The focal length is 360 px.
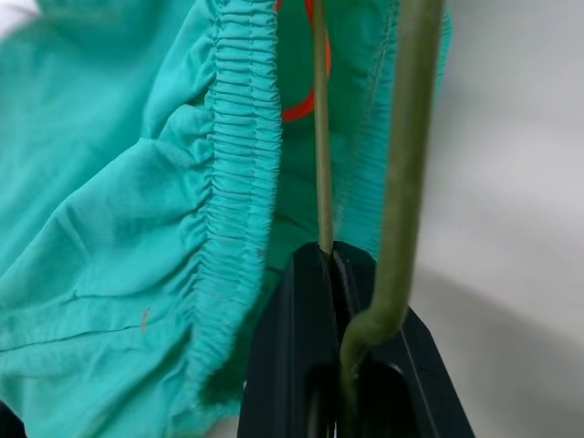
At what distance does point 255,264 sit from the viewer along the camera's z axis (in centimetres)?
8.9

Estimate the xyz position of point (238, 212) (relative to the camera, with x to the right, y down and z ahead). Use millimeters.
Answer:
(-12, -2, 89)

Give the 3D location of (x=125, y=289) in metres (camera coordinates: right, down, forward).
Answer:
(-0.048, 0.021, 0.107)

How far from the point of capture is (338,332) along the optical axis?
69mm

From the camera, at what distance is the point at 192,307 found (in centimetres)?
9.6

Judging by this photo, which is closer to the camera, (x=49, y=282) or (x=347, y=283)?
(x=347, y=283)

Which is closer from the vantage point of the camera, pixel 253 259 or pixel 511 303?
pixel 253 259

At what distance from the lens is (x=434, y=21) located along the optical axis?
53 mm

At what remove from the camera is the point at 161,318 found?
0.335 feet

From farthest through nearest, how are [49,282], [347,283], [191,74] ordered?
[49,282], [191,74], [347,283]

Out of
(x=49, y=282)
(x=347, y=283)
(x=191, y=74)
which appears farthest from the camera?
(x=49, y=282)

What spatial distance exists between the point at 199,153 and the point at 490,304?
4.17 inches

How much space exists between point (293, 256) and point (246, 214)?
0.061 feet

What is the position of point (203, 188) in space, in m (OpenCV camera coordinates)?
(-0.022, -0.008, 0.093)

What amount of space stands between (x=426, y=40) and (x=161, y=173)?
77 millimetres

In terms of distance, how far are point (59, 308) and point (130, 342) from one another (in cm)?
3.7

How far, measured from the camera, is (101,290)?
112 millimetres

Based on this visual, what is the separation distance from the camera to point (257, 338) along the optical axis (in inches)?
2.50

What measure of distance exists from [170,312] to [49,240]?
56 millimetres

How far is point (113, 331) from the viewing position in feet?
0.360

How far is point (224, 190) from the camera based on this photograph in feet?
0.294

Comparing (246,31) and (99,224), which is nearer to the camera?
(246,31)
